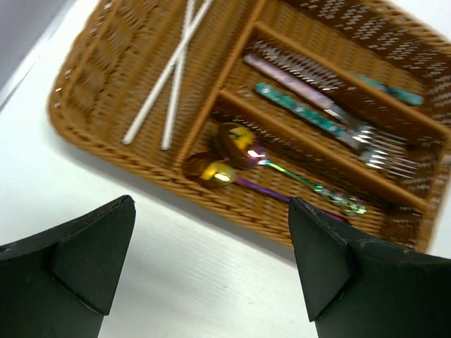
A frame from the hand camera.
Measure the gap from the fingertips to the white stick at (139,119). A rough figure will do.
about 18 centimeters
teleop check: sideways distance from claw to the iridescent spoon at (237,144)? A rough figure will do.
right: 2 centimeters
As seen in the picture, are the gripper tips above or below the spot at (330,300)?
above
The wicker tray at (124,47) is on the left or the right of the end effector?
left
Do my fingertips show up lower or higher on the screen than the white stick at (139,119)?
lower
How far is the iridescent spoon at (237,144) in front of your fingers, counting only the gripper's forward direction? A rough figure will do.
about 12 centimeters
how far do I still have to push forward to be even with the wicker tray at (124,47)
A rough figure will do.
about 21 centimeters
